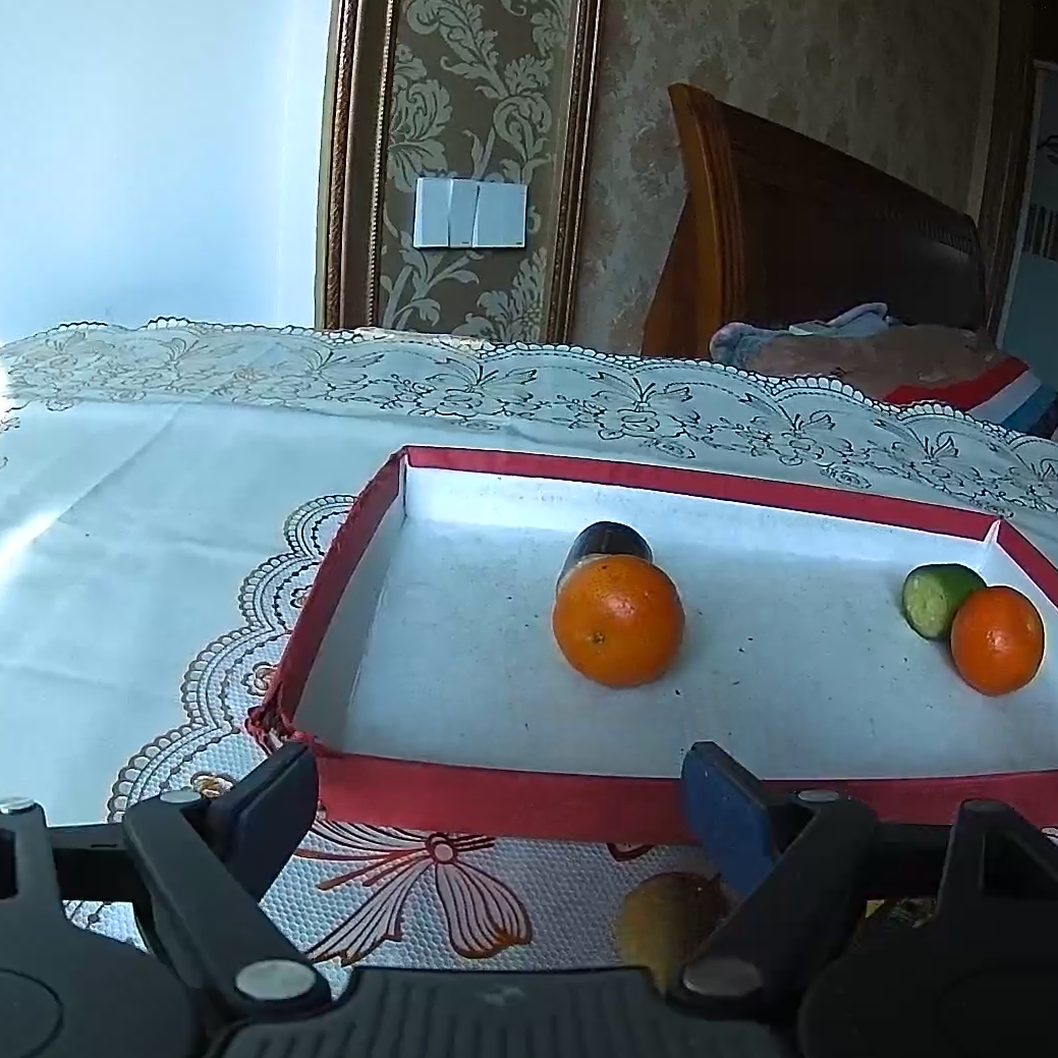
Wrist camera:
[request] Is the orange at 619,618's width under 20 mm?
[reply] No
